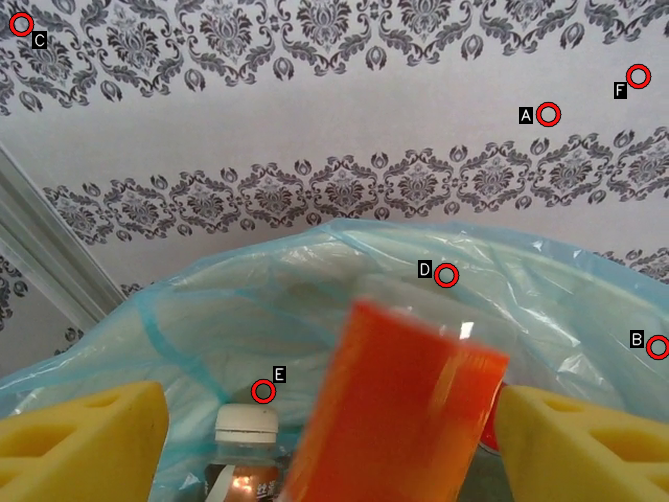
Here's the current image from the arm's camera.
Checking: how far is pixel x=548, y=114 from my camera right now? ~28.7 centimetres.
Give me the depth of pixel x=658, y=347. ~13.3 centimetres.
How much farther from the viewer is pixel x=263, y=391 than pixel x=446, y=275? ~6.0 centimetres.
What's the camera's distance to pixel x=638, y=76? ~26.6 centimetres.
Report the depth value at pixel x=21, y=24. ~24.7 centimetres.
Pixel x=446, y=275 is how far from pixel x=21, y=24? ~28.8 centimetres.
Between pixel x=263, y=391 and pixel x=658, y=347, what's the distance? ~17.8 centimetres.
